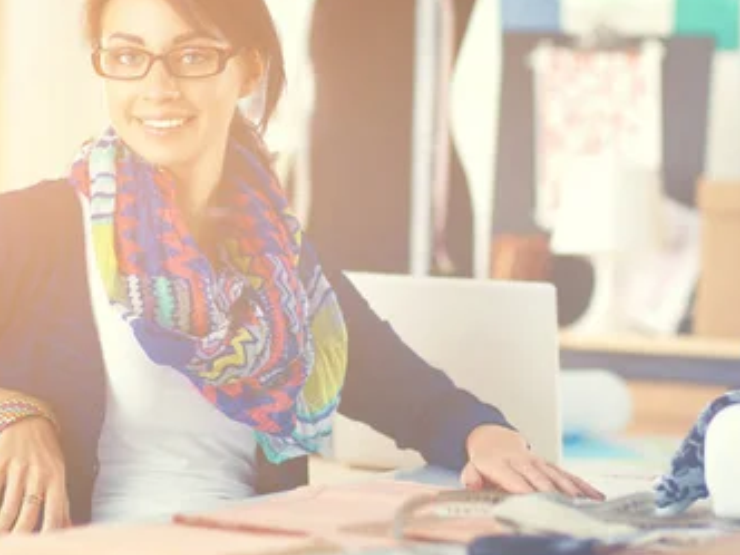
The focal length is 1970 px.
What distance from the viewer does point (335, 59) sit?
5449 millimetres

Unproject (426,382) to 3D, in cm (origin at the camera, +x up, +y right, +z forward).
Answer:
(-12, 7, 232)

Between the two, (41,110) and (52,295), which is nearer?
(52,295)

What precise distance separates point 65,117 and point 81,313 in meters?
3.82

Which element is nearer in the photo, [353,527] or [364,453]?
[353,527]

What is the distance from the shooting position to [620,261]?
5321 millimetres

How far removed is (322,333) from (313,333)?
0.06ft

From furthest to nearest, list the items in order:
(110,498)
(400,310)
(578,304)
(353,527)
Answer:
(578,304)
(400,310)
(110,498)
(353,527)

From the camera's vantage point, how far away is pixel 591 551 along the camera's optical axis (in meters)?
1.64

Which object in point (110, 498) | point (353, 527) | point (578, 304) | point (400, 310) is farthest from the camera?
point (578, 304)

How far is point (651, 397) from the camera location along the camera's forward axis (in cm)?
484

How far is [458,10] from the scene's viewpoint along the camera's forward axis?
532 cm

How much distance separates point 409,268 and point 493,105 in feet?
1.71

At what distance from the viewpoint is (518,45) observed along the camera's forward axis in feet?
17.9

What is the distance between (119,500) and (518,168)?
3.46 metres

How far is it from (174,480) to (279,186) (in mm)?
373

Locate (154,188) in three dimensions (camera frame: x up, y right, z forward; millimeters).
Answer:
(98, -236, 2159)

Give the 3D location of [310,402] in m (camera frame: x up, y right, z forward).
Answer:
(-0.14, -0.07, 2.23)

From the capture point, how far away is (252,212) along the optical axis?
7.28ft

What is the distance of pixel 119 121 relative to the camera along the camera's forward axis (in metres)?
2.16

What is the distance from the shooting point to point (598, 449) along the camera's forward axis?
456cm

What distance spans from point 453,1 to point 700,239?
922 millimetres

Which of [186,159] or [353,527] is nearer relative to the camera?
[353,527]
